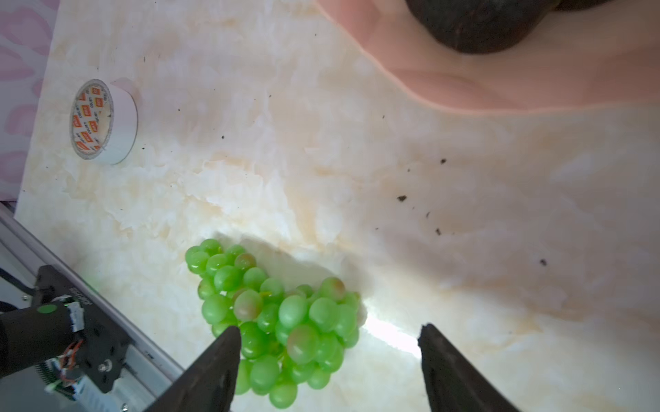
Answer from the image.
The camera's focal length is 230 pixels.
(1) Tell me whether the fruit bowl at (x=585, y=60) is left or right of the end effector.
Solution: right
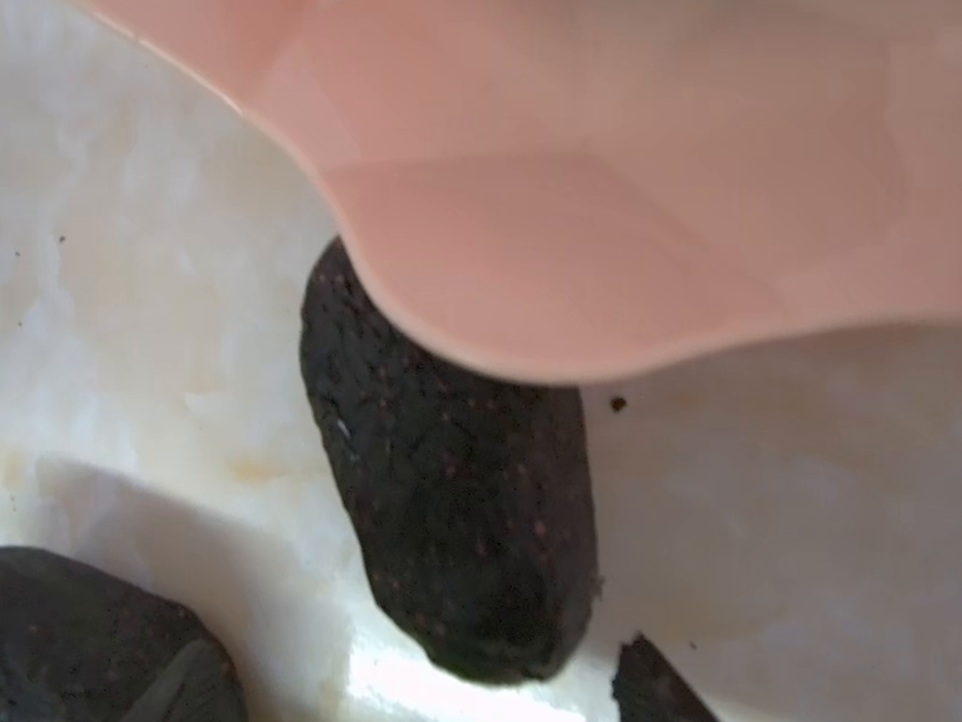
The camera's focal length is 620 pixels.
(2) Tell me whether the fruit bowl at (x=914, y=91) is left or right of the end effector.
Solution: right
